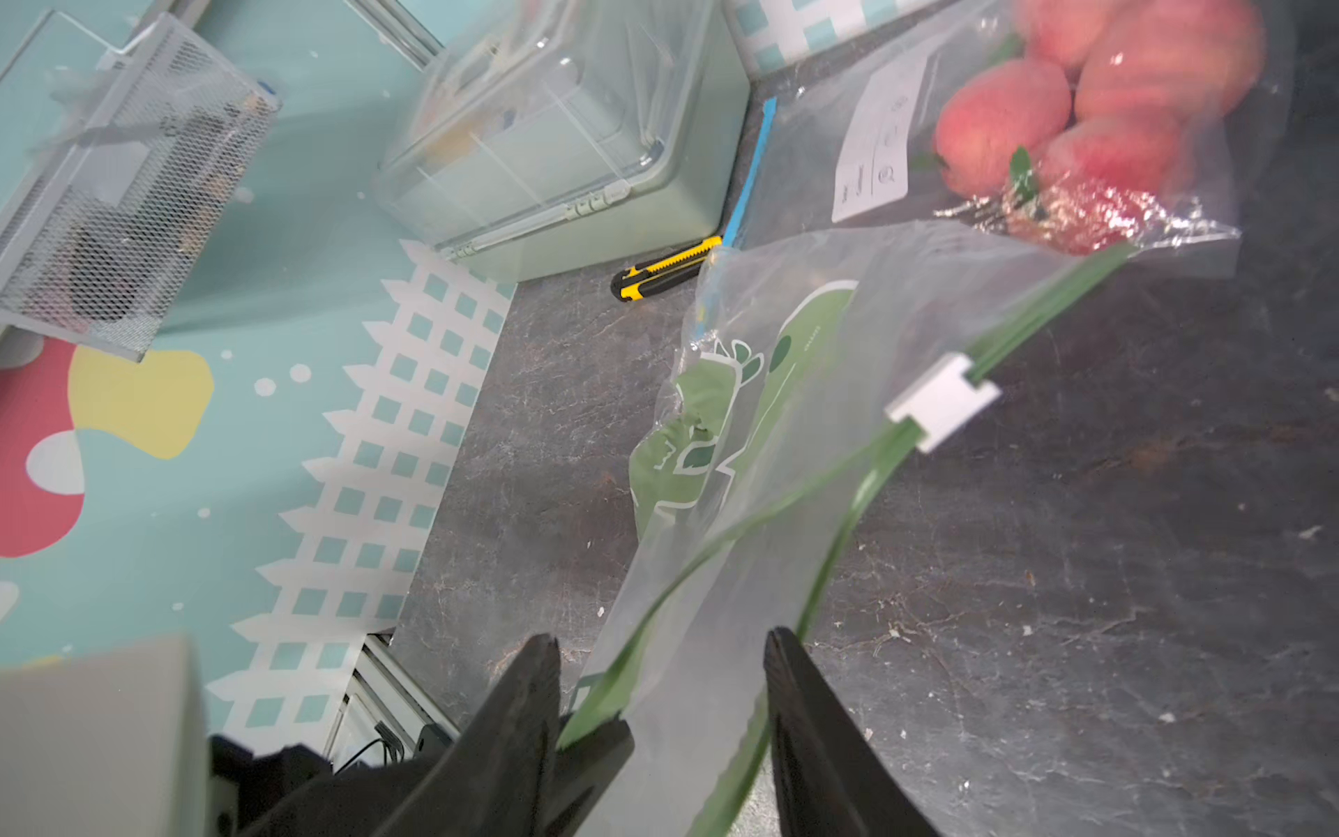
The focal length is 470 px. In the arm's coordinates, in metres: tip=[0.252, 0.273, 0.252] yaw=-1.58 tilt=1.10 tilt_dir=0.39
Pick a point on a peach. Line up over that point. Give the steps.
Peach: pixel (1006, 111)
Spot straight below the gripper: (922, 679)
Gap right in the image ≈ 0.127 m
Gap up in the image ≈ 0.284 m
Image right, in the arm's axes = (cos(yaw), sin(yaw)) = (cos(-1.58), sin(-1.58)) = (-0.009, -1.000)
Image up, in the arm's axes = (-sin(yaw), cos(yaw)) = (1.000, -0.009)
Move = gap right * image right + gap up * image up = 0.127 * (-0.009, -1.000) + 0.284 * (1.000, -0.009) = (0.283, -0.130) m
Target = tip + move = (0.252, 0.273) + (0.283, -0.130) = (0.535, 0.143) m
Length of the move = sqrt(0.283^2 + (-0.130)^2) = 0.311 m
Lined up already (within 0.02 m)? 0.311 >= 0.02, so no
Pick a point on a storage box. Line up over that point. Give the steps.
Storage box: pixel (560, 161)
Spot straight below the gripper: (922, 679)
Gap right in the image ≈ -0.177 m
Gap up in the image ≈ 0.383 m
Image right, in the arm's axes = (cos(yaw), sin(yaw)) = (cos(-1.58), sin(-1.58)) = (-0.009, -1.000)
Image up, in the arm's axes = (-sin(yaw), cos(yaw)) = (1.000, -0.009)
Move = gap right * image right + gap up * image up = -0.177 * (-0.009, -1.000) + 0.383 * (1.000, -0.009) = (0.385, 0.174) m
Target = tip + move = (0.252, 0.273) + (0.385, 0.174) = (0.637, 0.447) m
Length of the move = sqrt(0.385^2 + 0.174^2) = 0.422 m
Lined up already (within 0.02 m)? 0.422 >= 0.02, so no
